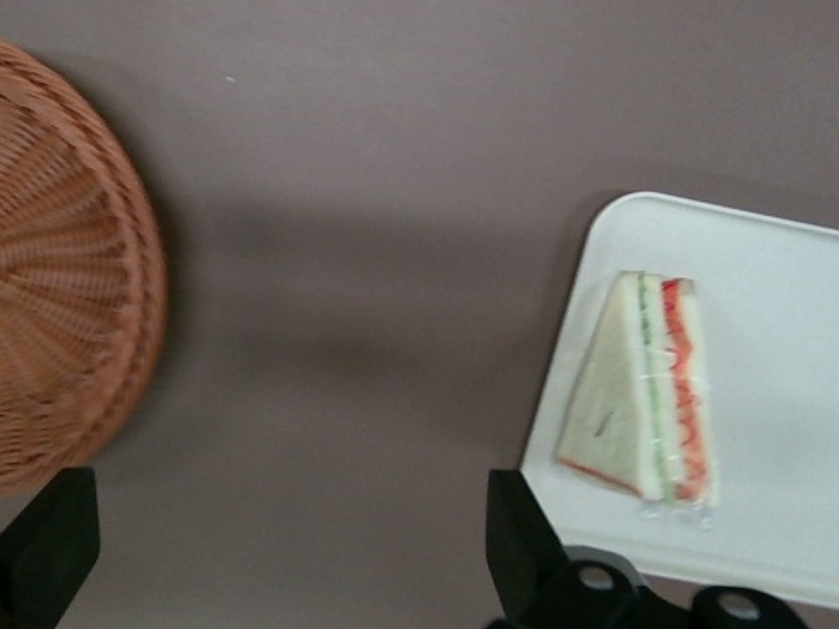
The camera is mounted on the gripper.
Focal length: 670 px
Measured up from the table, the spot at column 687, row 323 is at 0.027 meters.
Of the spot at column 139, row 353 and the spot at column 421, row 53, the spot at column 139, row 353 is higher.
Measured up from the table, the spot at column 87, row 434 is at 0.053 meters.
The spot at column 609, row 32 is 0.000 meters above the table.
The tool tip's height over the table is 0.279 meters.
